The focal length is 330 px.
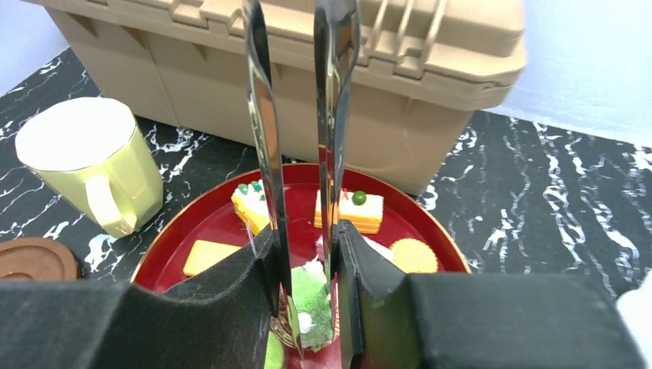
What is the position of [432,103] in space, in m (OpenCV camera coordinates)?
(0.085, -0.068, 0.267)

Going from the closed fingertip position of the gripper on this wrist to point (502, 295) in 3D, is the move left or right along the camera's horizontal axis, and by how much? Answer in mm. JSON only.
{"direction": "right", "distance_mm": 25}

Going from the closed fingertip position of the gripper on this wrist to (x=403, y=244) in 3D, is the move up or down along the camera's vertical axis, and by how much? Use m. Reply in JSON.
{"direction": "down", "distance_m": 0.038}

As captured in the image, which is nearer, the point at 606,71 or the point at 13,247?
the point at 13,247

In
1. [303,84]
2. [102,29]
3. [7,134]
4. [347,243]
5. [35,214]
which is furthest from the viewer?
[7,134]

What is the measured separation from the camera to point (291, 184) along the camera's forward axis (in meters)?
0.38

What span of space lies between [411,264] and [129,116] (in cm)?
28.1

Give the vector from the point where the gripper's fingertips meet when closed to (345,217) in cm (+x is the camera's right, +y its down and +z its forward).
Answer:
(2.6, 1.0, 17.2)

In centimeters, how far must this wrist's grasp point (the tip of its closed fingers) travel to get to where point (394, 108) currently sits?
17.1

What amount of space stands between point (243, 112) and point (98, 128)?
0.13 m

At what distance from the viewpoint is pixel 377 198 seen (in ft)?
1.08

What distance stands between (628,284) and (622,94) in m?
0.26

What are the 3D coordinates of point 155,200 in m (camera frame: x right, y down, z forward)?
(-0.167, 0.012, 0.324)

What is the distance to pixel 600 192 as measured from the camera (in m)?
0.41

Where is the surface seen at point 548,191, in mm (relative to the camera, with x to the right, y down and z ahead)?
(270, 5, 402)

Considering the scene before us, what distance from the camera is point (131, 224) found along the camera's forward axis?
28.6 centimetres

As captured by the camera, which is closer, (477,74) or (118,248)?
(477,74)

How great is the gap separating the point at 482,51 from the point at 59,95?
20.31 inches

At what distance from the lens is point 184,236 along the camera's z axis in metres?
0.33

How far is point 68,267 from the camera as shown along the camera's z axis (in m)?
0.30

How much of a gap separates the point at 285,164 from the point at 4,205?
29.4 centimetres

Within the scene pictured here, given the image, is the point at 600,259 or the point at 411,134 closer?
the point at 411,134

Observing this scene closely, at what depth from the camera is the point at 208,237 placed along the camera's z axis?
332 mm

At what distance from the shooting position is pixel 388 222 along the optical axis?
0.35 m

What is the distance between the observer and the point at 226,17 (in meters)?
0.24

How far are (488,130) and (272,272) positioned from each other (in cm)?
44.2

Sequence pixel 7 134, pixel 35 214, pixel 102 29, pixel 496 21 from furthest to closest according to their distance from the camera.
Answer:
pixel 7 134
pixel 35 214
pixel 102 29
pixel 496 21
